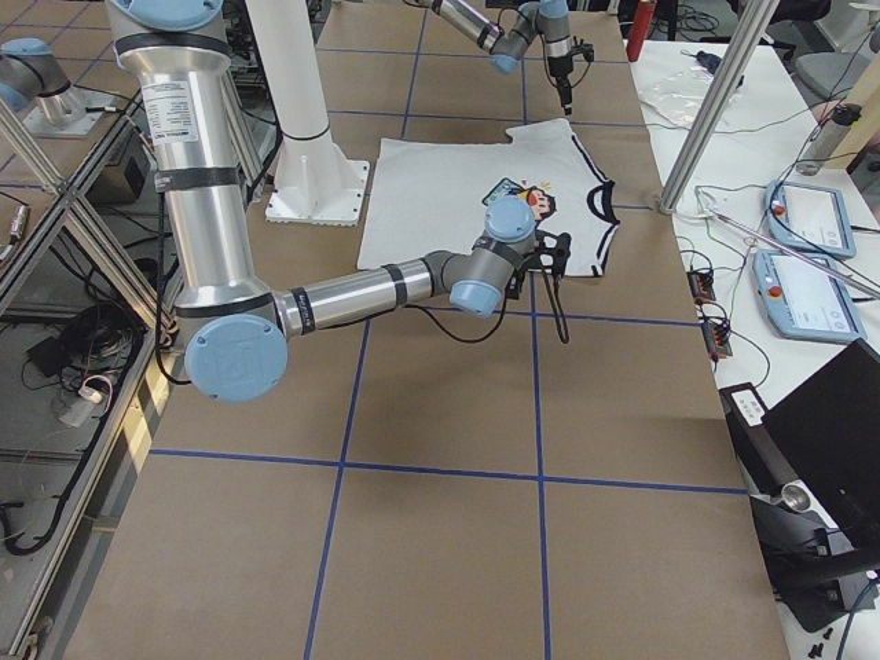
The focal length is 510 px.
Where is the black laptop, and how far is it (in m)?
(810, 461), 0.933 m
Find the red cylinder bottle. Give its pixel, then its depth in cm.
(642, 22), 199.8 cm
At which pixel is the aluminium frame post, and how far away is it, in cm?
(717, 102), 115.8 cm
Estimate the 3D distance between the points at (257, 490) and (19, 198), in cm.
123.6
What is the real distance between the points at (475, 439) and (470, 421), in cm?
4.0
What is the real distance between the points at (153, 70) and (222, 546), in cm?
79.1
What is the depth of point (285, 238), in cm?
138.1
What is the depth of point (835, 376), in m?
0.838
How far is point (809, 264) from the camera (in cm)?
143.0
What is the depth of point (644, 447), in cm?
104.0
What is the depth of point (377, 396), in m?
1.110
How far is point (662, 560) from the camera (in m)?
0.918
